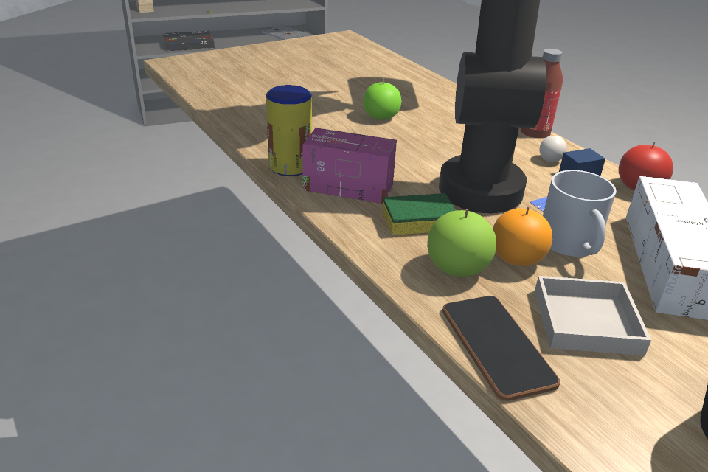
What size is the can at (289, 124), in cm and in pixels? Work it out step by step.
Real span ≈ 13.2 cm
Opposite edges: (289, 85), (289, 175)
Apparent span = 175 - 85 = 90 px
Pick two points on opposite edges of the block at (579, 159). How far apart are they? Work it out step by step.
Real span ≈ 6.3 cm
Opposite edges: (562, 158), (604, 162)
Apparent span = sqrt((604 - 562)^2 + (162 - 158)^2) = 42 px
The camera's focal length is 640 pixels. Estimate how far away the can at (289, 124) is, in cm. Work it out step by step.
Distance from the camera = focal length * real span / apparent span = 640 * 13.2 / 90 = 93.9 cm
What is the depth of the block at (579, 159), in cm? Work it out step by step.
Distance from the camera = focal length * real span / apparent span = 640 * 6.3 / 42 = 96.0 cm
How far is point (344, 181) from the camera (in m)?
0.905
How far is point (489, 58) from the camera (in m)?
0.817
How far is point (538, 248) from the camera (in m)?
0.760
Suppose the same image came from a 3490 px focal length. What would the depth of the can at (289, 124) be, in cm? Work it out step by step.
Distance from the camera = focal length * real span / apparent span = 3490 * 13.2 / 90 = 511.9 cm
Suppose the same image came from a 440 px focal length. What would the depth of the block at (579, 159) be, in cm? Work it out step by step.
Distance from the camera = focal length * real span / apparent span = 440 * 6.3 / 42 = 66.0 cm
